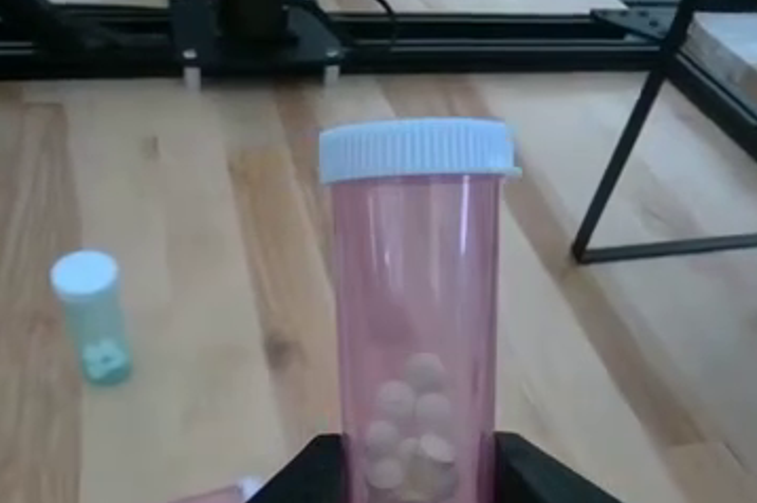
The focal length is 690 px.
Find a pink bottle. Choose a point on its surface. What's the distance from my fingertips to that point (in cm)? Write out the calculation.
Where the fingertips would meet: at (412, 464), depth ~ 10.9 cm
Pink bottle: at (413, 172), depth ~ 8.4 cm
Forward = object depth - fingertip depth = 8.4 - 10.9 = -2.5 cm
Right of the fingertips ~ -0.2 cm
Down from the fingertips ~ -4.0 cm
Distance = sqrt(forward**2 + right**2 + down**2) = sqrt((-2.5)**2 + (-0.2)**2 + (-4.0)**2) = 4.7 cm
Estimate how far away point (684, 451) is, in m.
0.330
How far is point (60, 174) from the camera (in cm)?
42.5
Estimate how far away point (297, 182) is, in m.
0.445
